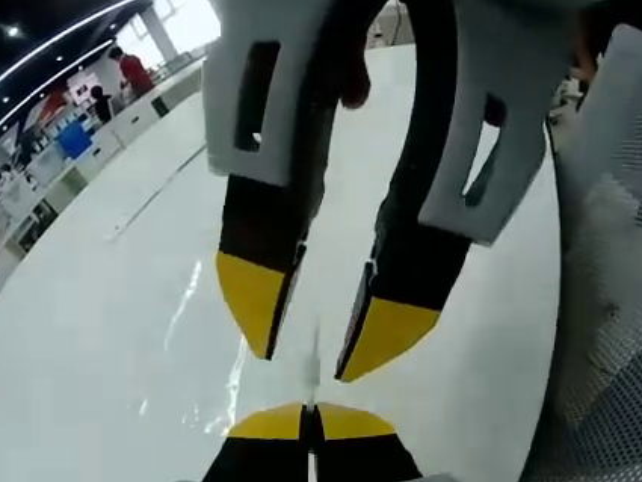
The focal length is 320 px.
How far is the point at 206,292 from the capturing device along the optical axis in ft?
0.951

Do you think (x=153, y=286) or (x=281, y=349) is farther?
(x=153, y=286)

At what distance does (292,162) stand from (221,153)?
1.9 centimetres

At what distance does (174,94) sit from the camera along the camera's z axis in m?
2.790

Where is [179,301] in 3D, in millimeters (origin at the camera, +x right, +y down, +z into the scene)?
(-141, 60, 293)

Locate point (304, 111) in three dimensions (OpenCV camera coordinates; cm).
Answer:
(-0.4, -3.1, 7.2)

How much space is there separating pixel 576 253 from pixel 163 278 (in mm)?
402

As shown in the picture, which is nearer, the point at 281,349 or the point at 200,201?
the point at 281,349

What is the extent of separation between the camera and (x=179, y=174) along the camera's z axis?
20.97 inches

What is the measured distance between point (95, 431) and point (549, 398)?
365mm

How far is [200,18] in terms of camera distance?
4149 millimetres

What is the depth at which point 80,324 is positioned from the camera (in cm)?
32.6

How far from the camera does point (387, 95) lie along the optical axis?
0.475 meters

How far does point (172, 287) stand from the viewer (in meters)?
0.311

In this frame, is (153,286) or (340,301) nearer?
(340,301)

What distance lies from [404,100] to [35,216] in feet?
14.108

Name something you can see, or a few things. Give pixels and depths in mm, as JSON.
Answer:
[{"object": "glossy white table", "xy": [115, 390], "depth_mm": 235}]

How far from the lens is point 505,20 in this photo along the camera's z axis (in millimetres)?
49
